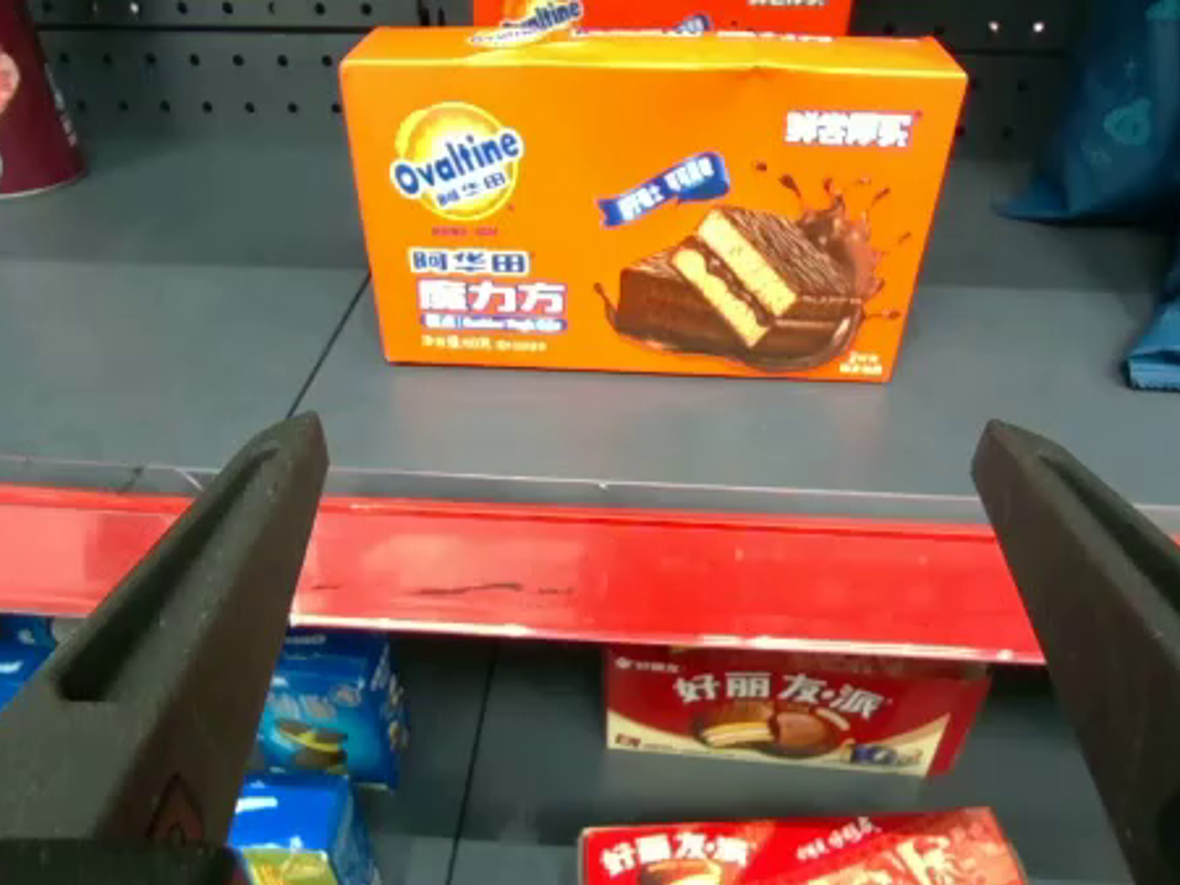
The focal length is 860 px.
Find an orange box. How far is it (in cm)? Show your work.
Location: (652, 202)
Edges: (358, 197), (931, 211)
Apparent size = √((931 − 358)² + (211 − 197)²) = 573 px
Actual size ≈ 17.0 cm
Distance from the camera = focal length × actual size ÷ apparent size = 860 × 17.0 ÷ 573 = 25.5 cm
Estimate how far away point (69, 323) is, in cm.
32.6
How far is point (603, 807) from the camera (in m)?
0.602
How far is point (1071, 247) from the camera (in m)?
0.369
